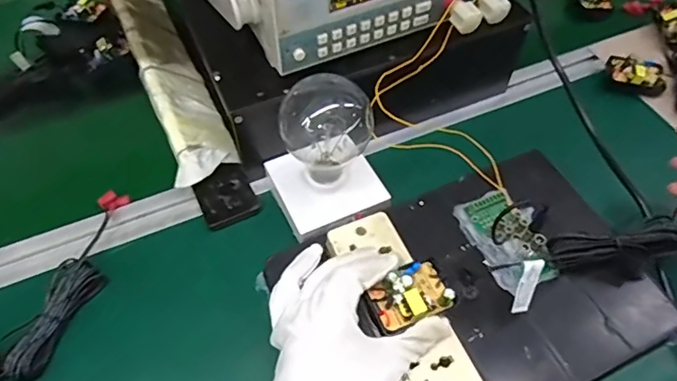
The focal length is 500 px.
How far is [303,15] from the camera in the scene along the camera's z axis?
0.373 m

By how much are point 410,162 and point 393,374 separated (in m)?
0.210

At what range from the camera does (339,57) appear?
42.0cm

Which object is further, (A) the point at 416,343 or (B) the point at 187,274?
(B) the point at 187,274

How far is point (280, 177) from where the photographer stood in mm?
452

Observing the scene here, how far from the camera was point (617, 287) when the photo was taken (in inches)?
15.81

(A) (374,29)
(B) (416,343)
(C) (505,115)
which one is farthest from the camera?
(C) (505,115)

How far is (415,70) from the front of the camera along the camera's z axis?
45.7 cm

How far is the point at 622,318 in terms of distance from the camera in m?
0.395

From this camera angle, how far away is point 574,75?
0.589 metres

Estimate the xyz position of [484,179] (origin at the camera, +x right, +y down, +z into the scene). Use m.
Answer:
(0.131, -0.010, 0.451)

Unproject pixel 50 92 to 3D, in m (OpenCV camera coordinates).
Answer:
(-0.335, -0.114, 0.580)

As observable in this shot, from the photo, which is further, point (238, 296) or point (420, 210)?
point (238, 296)

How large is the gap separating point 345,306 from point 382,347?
3.4 centimetres

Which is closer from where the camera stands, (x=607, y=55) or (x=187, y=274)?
(x=187, y=274)

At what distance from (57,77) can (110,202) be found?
0.673ft

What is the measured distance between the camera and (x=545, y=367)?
0.372 meters

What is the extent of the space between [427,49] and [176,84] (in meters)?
0.251

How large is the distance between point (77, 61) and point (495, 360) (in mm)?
539

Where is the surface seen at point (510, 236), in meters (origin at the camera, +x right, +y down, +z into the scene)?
(0.139, 0.037, 0.403)

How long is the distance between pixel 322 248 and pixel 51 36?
459mm

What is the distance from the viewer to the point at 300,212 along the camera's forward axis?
0.432 m

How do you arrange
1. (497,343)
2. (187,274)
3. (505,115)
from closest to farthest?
(497,343), (187,274), (505,115)
